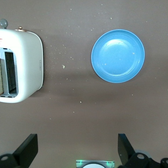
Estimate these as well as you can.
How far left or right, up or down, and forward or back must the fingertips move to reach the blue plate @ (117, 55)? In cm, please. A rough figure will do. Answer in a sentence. In gripper coordinates, the offset from the fingertips to the blue plate @ (117, 55) is 13 cm right, 14 cm up and 37 cm forward.
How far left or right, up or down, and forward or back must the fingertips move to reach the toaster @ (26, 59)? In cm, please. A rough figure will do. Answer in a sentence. In gripper coordinates, the offset from the fingertips to the toaster @ (26, 59) is 17 cm left, 12 cm up and 25 cm forward.
